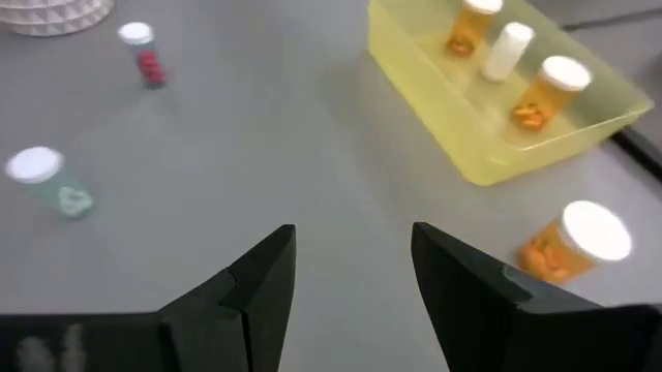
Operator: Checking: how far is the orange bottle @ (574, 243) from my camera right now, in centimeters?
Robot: 22.3cm
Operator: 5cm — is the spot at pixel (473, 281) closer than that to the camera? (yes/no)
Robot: No
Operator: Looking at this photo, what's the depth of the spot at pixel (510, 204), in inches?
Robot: 12.3in
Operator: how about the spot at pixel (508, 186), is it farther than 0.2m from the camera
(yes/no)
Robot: Yes
